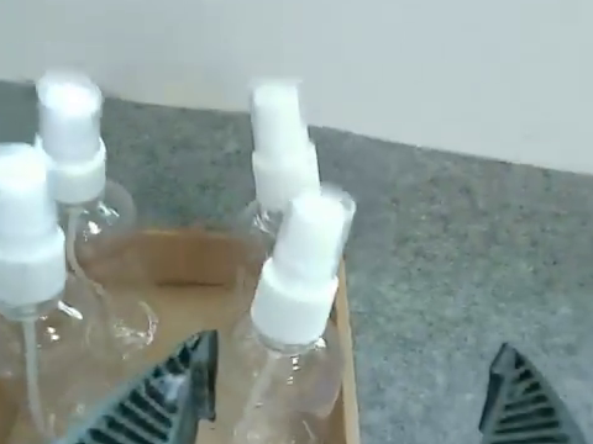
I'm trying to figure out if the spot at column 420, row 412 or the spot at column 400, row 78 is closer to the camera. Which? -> the spot at column 420, row 412
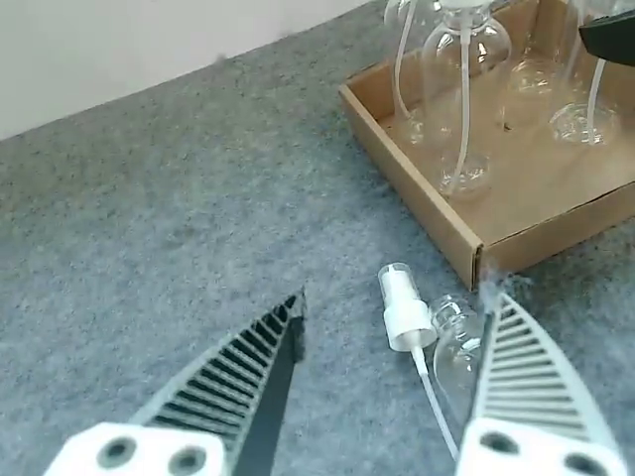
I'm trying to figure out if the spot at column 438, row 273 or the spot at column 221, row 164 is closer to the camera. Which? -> the spot at column 438, row 273
